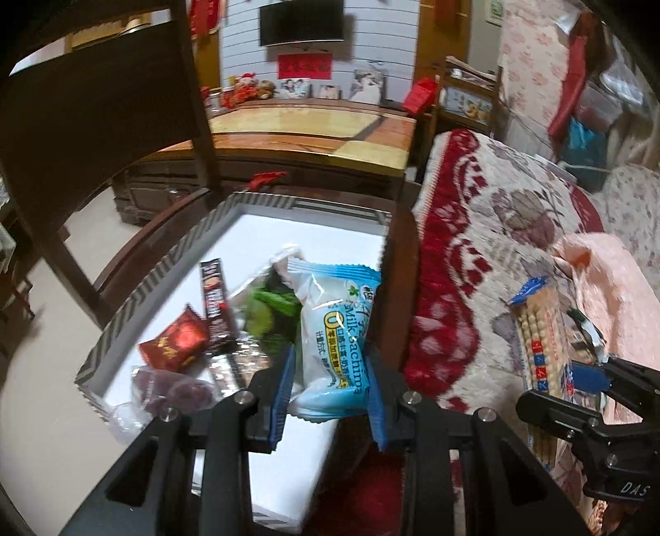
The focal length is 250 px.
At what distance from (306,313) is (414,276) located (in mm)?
197

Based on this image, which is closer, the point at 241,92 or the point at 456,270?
the point at 456,270

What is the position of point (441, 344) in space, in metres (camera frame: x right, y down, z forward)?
(0.113, 0.058, 0.226)

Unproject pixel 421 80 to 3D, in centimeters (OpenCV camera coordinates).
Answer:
(57.4, -123.7, 107.7)

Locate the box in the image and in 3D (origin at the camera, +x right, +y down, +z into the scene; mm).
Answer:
[173,264], at (-173, -23, 250)

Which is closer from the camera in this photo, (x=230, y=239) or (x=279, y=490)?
(x=279, y=490)

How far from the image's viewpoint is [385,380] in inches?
3.49

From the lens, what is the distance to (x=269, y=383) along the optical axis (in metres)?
0.087

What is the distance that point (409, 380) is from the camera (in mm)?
211

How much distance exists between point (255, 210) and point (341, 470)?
333mm

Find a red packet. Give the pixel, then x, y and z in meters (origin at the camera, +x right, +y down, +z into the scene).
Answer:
[175, 344], at (-0.122, 0.048, 0.174)

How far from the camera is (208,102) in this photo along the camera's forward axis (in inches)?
41.21

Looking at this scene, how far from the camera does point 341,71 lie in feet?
4.631

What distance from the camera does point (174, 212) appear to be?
1.221ft

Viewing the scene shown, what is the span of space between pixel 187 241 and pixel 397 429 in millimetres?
289

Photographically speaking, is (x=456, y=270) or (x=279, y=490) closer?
(x=279, y=490)

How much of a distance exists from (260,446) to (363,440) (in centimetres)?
12.3

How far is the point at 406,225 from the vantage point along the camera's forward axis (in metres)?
0.344

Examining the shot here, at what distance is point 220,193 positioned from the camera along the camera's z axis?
42.2 centimetres
